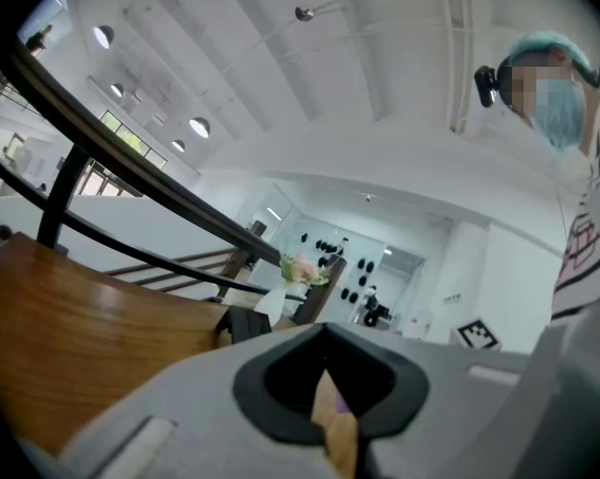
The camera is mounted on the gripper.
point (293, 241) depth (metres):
4.60
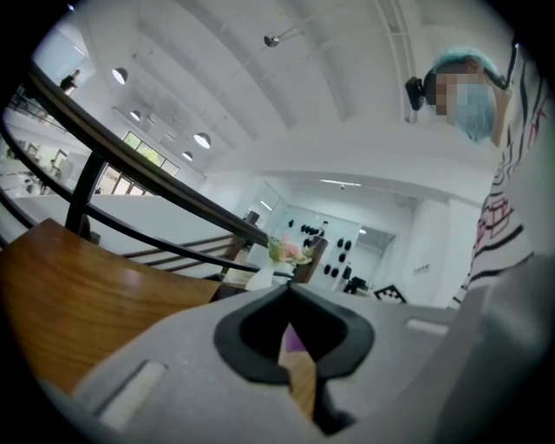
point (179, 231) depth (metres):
1.66
